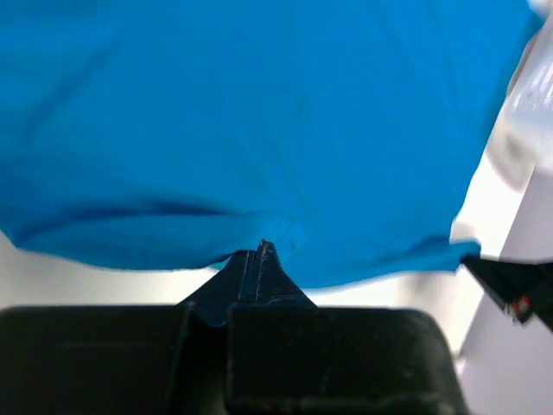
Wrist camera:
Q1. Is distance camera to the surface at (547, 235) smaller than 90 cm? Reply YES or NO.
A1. YES

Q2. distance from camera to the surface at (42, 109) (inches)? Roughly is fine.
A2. From where the picture was taken, the surface at (42, 109) is about 8 in away.

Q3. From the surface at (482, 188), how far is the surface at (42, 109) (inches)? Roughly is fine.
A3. The vector from the surface at (482, 188) to the surface at (42, 109) has a length of 24 in.

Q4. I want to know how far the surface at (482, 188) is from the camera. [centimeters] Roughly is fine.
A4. Seen from the camera, the surface at (482, 188) lies at a depth of 56 cm.

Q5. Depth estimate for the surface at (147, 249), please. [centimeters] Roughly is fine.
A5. In camera coordinates, the surface at (147, 249) has a depth of 25 cm.

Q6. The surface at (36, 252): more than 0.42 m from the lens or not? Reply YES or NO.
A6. NO

